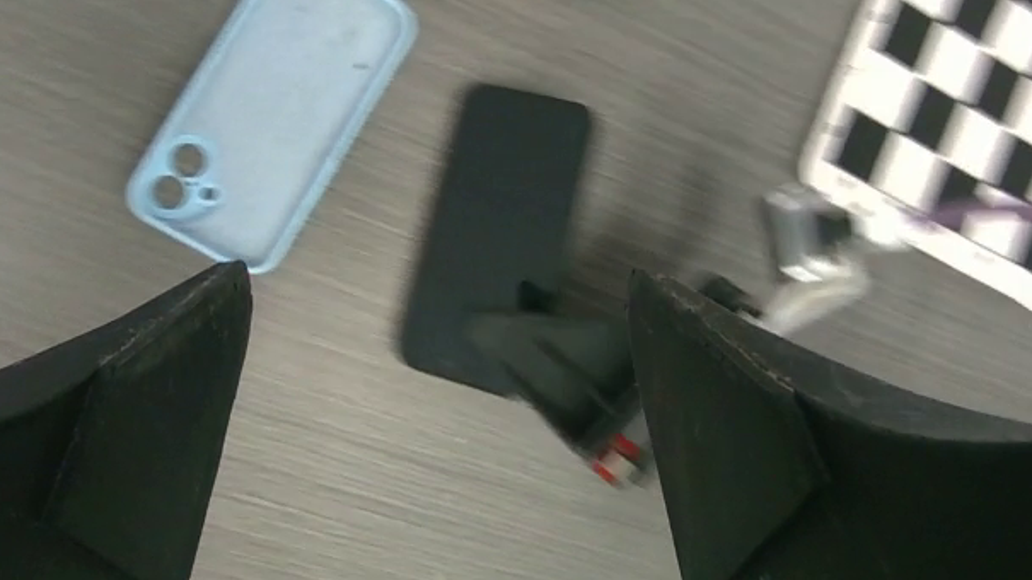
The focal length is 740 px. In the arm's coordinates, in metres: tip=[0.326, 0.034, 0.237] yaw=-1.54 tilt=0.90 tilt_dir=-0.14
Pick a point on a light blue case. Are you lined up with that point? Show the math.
Light blue case: pixel (234, 171)
Going straight down, the gripper lands at: (344, 232)
Gap right in the picture ≈ -0.053 m
Gap up in the picture ≈ 0.031 m
Picture right, in the arm's axes = (cos(yaw), sin(yaw)) = (cos(-1.54), sin(-1.54)) = (0.031, -1.000)
Picture up, in the arm's axes = (-sin(yaw), cos(yaw)) = (1.000, 0.031)
Move = gap right × picture right + gap up × picture up = -0.053 × (0.031, -1.000) + 0.031 × (1.000, 0.031) = (0.029, 0.054) m
New position = tip + move = (0.326, 0.034) + (0.029, 0.054) = (0.355, 0.088) m
Length of the move = √(0.029² + 0.054²) = 0.061 m
Lined up (within 0.02 m)? 0.061 ≥ 0.02, so no
